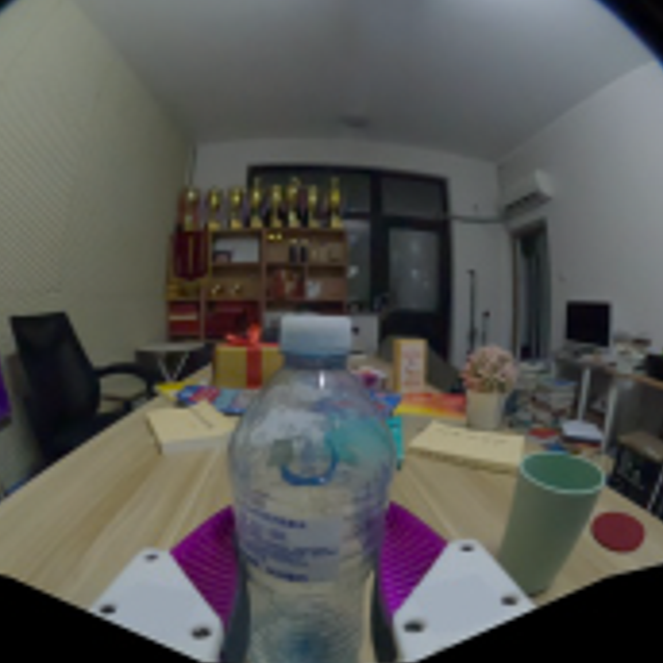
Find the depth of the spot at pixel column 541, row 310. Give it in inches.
Estimated at 131.4 in.

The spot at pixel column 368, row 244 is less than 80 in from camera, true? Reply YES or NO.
NO.

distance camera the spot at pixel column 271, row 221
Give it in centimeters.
Around 336.7 cm.

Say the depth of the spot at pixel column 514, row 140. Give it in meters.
Roughly 3.009 m from the viewpoint.

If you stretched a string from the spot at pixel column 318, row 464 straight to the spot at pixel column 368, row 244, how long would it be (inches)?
My estimate is 149.8 in.

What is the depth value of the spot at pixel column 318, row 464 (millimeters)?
Somewhere near 85 mm.

